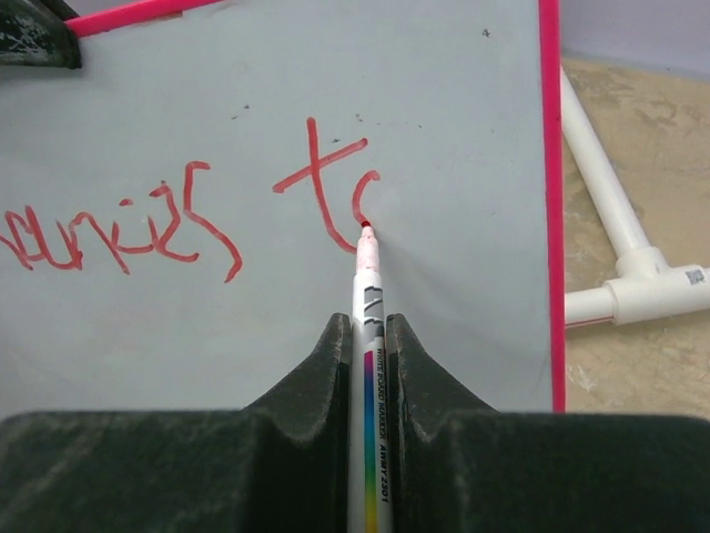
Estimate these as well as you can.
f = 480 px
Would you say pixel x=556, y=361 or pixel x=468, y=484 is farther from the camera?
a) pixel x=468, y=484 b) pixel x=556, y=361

b) pixel x=556, y=361

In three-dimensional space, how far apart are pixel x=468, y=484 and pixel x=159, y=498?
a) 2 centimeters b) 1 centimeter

a) 2 centimeters

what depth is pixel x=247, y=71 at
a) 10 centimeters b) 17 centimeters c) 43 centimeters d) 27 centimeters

b) 17 centimeters

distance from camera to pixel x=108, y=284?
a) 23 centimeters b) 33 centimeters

a) 23 centimeters

